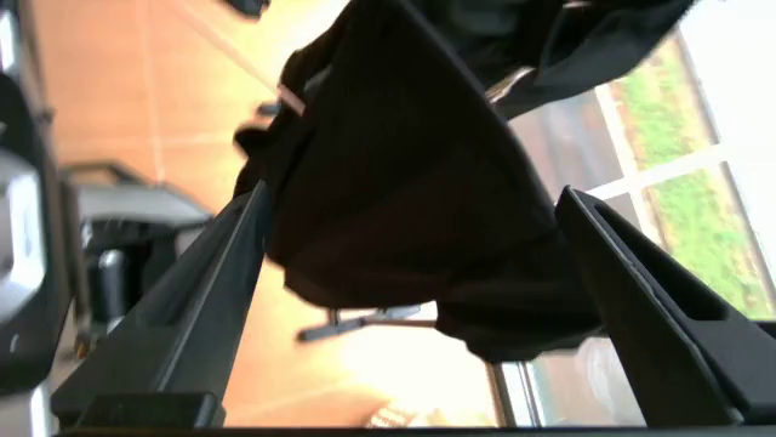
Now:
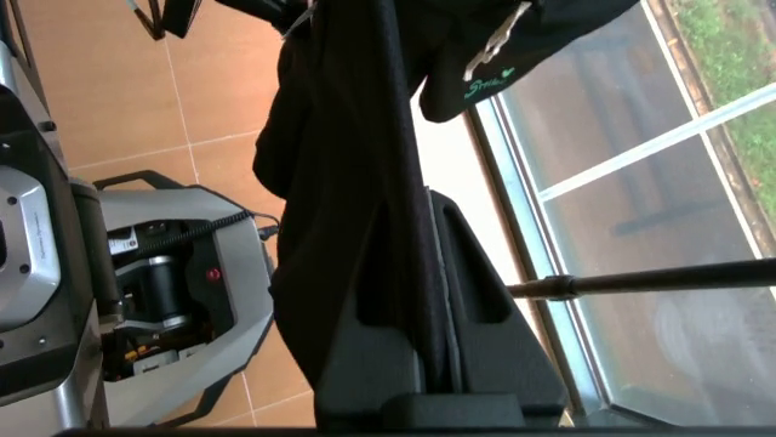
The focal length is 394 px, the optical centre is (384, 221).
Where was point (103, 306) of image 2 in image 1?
[78, 305]
